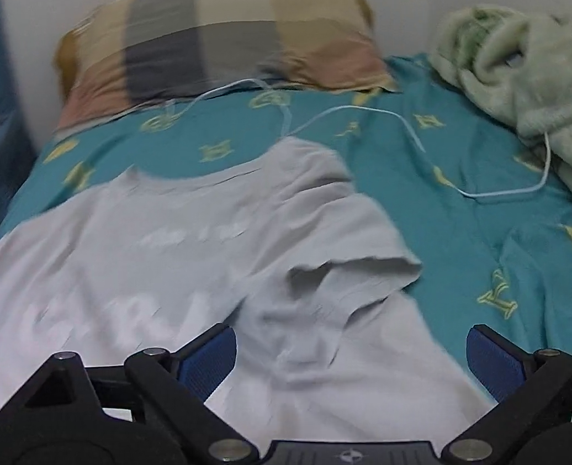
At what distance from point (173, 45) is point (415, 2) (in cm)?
78.6

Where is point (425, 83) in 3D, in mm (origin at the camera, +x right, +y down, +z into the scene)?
(261, -289, 722)

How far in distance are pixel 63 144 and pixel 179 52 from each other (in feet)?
1.001

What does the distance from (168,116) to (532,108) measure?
1.900ft

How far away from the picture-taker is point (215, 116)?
25.71 inches

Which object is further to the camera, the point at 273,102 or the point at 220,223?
the point at 273,102

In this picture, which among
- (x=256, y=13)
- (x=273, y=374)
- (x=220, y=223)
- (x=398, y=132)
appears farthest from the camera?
(x=256, y=13)

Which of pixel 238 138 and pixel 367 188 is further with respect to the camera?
pixel 238 138

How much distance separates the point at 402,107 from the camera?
642 millimetres

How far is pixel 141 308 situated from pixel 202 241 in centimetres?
8.4

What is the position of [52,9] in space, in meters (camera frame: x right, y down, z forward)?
(-0.668, -0.596, 0.874)

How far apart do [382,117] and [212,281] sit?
1.385 ft

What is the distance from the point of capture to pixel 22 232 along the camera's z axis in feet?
1.180

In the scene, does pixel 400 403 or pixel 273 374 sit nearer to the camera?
pixel 400 403

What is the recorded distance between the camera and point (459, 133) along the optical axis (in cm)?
54.6

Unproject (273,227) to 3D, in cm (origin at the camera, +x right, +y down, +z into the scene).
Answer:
(-1.1, -0.4, 34.6)

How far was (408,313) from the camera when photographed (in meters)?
0.249

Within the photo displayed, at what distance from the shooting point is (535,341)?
9.63 inches

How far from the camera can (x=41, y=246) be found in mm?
353

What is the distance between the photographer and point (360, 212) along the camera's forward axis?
343 millimetres

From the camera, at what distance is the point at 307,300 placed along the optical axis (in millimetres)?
274

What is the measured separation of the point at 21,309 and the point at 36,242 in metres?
0.089

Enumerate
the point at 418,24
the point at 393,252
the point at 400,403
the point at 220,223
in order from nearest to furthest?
the point at 400,403 → the point at 393,252 → the point at 220,223 → the point at 418,24
